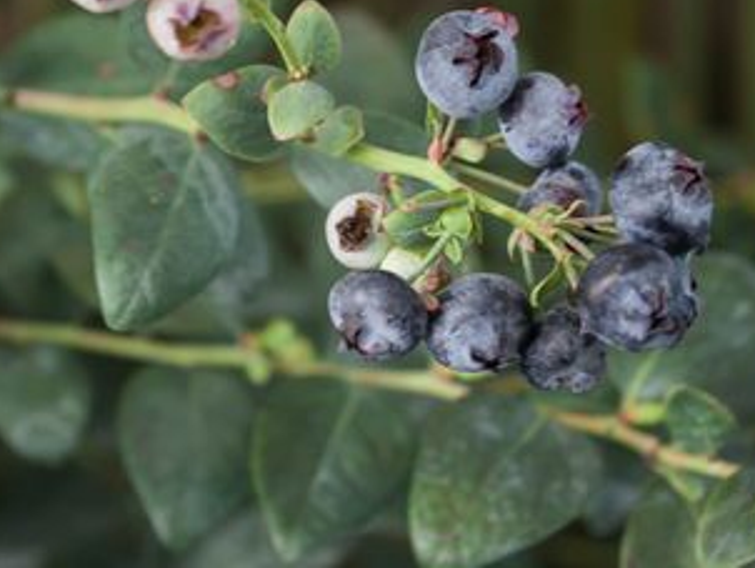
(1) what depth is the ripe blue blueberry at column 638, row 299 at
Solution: It's about 12.7 in away.
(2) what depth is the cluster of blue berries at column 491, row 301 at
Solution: It's about 13.1 in away.
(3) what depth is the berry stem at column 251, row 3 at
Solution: It's about 13.5 in away.
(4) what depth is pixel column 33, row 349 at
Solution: It's about 18.7 in away.
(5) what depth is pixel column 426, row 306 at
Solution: It's about 13.4 in away.
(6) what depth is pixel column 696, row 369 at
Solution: It's about 16.6 in away.
